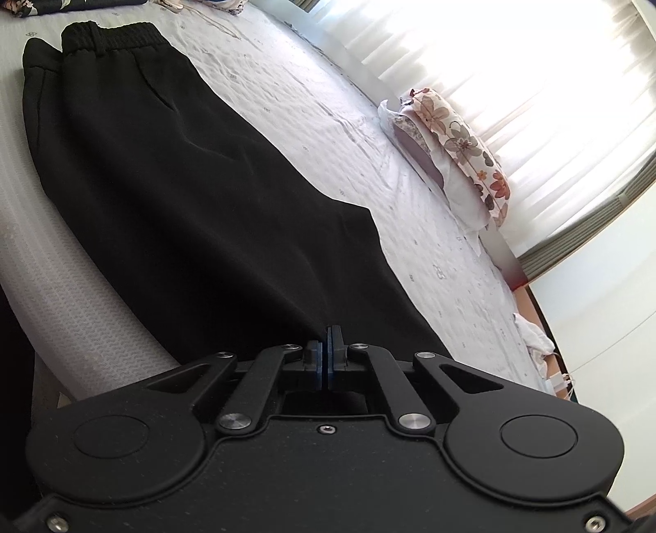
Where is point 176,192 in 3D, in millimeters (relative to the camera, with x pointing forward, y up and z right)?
(167, 39, -91)

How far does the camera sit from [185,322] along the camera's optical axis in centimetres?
14.5

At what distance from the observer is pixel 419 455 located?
0.048 metres

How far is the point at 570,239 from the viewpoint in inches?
60.63

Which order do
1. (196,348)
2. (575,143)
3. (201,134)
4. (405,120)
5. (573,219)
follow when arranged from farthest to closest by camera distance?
(573,219) > (575,143) > (405,120) > (201,134) > (196,348)

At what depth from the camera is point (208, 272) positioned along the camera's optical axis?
0.161 meters

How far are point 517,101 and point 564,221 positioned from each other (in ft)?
2.789

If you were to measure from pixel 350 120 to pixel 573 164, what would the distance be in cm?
159.6

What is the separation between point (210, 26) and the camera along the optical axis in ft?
1.605

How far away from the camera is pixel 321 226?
28.9 centimetres

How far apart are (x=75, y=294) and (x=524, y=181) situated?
2030 mm

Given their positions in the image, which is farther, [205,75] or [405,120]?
[405,120]

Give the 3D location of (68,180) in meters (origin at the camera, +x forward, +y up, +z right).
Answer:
(0.124, 0.044, -0.147)

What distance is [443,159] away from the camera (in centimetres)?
122.1

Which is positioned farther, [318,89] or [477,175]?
[477,175]

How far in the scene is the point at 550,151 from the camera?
1418 millimetres

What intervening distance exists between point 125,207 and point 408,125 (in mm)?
1252
